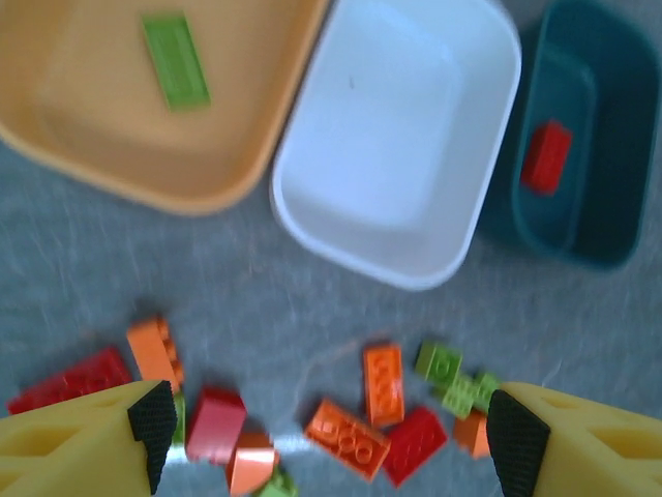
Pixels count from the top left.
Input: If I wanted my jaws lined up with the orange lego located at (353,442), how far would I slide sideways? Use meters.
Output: right by 0.018 m
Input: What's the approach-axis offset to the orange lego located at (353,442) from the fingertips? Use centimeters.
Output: 15.5 cm
